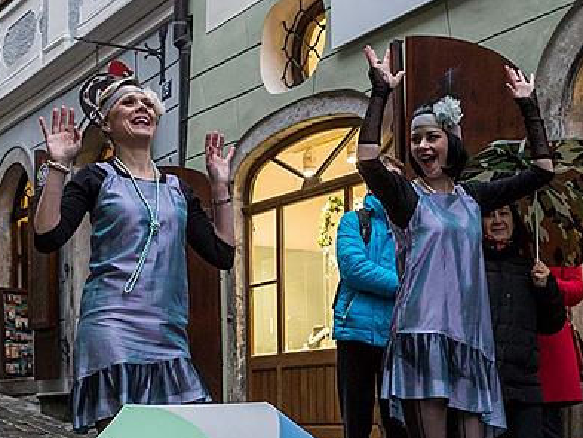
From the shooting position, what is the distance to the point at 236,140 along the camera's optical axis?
1216 centimetres

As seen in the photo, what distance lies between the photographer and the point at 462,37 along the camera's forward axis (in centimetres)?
940

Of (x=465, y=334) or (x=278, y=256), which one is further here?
(x=278, y=256)

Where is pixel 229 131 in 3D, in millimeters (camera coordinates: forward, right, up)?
(12358, -533, 747)

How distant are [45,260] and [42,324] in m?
0.97

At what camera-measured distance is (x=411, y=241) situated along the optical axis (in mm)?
4867

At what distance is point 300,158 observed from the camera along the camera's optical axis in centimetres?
1190

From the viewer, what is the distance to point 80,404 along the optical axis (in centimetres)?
421

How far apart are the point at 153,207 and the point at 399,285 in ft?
3.41

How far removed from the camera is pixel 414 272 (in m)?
4.87

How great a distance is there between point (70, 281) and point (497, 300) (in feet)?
35.3

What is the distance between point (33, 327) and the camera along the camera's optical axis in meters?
16.8

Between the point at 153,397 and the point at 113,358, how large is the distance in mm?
162

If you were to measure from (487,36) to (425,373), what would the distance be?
478cm

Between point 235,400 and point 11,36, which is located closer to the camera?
point 235,400

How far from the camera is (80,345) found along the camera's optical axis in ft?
14.0

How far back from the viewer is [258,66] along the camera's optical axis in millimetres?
11897

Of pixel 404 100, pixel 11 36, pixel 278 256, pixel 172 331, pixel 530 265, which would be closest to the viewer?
pixel 172 331

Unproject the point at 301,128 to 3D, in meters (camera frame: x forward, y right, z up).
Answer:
(11.43, 0.08, 0.71)

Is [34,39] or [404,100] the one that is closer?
[404,100]

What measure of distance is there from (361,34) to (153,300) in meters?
6.40

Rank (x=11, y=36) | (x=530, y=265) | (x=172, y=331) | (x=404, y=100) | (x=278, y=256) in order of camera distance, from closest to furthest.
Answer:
(x=172, y=331)
(x=530, y=265)
(x=404, y=100)
(x=278, y=256)
(x=11, y=36)

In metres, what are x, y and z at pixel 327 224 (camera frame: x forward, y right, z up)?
(11.61, 0.28, -0.05)
